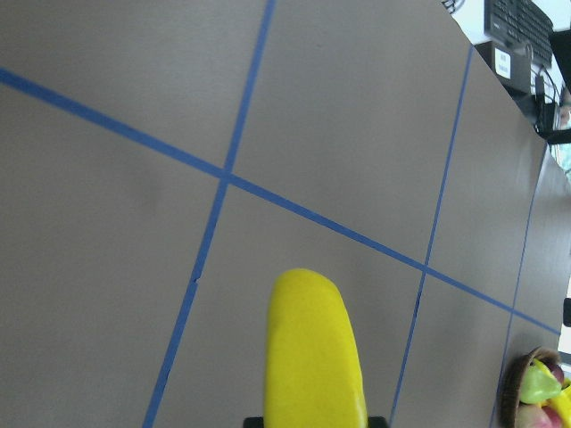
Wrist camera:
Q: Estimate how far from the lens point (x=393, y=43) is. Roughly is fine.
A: About 58 centimeters.
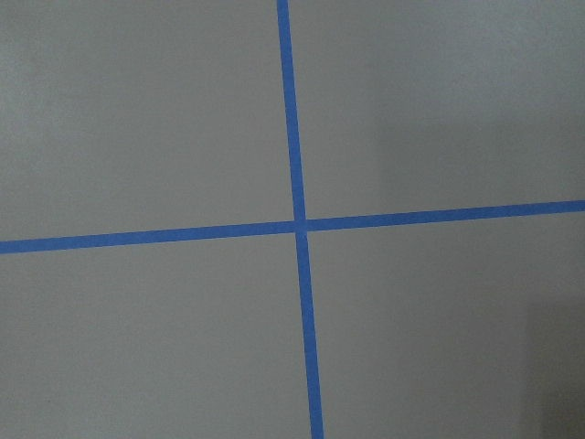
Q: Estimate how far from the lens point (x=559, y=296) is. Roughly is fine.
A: About 37 centimeters.
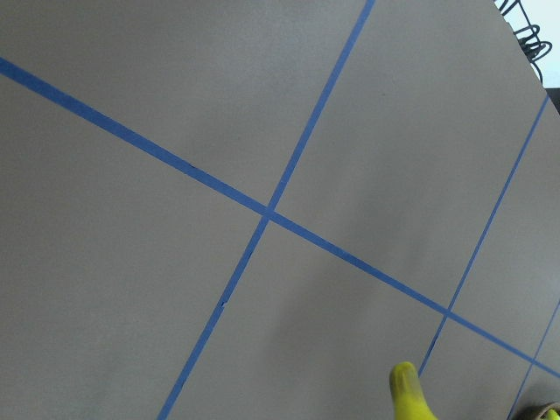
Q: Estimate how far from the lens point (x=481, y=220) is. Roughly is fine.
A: About 64 centimeters.
